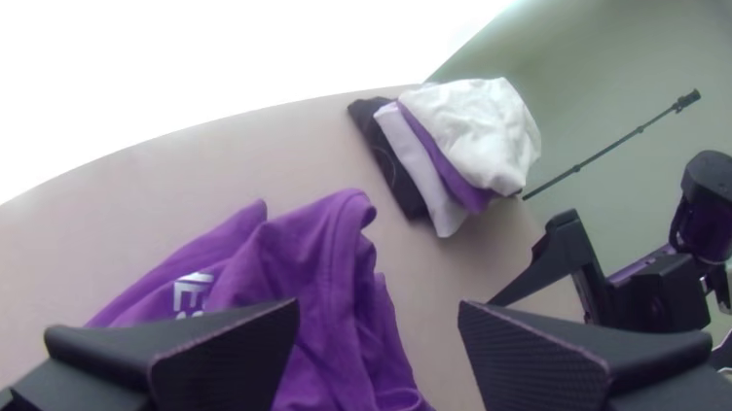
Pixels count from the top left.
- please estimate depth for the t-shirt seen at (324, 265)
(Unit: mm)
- 210 millimetres
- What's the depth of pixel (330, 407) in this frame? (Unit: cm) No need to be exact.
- 19 centimetres
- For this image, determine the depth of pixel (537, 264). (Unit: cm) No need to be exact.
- 19 centimetres
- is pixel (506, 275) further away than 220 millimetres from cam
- yep
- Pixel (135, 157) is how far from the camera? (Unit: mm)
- 251 millimetres
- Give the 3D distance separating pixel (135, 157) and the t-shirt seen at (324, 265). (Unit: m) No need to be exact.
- 0.21 metres
